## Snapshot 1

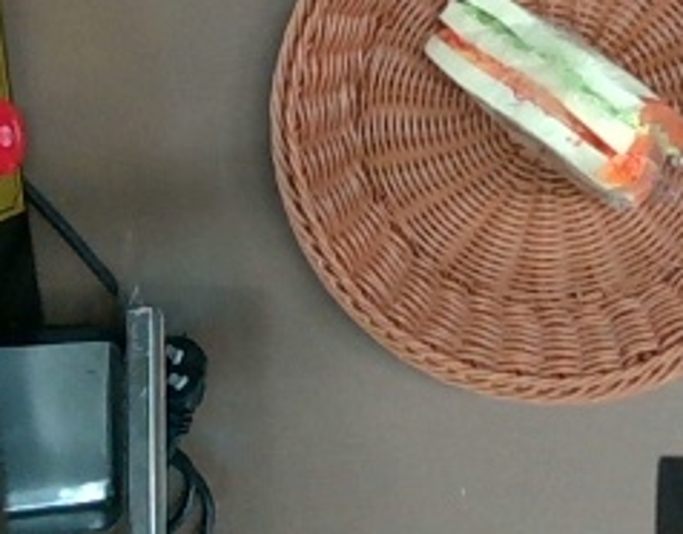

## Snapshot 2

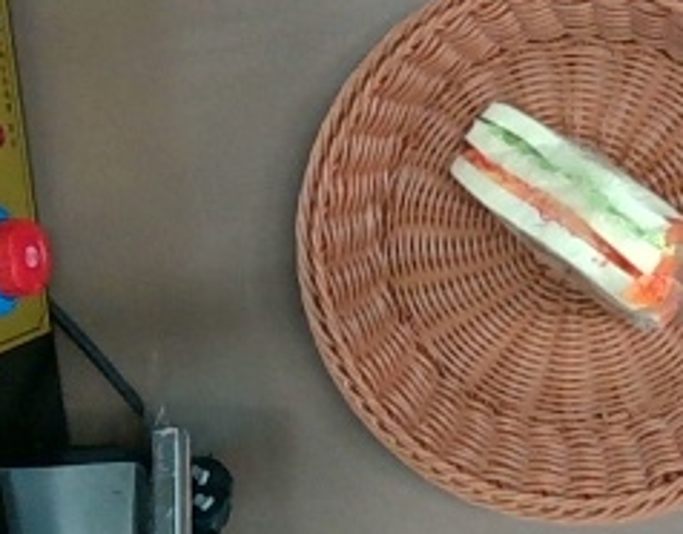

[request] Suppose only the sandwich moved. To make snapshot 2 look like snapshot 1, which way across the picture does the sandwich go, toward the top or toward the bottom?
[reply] toward the top
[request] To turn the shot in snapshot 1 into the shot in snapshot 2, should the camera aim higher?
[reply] yes
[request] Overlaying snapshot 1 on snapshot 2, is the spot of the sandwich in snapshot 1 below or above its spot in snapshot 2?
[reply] above
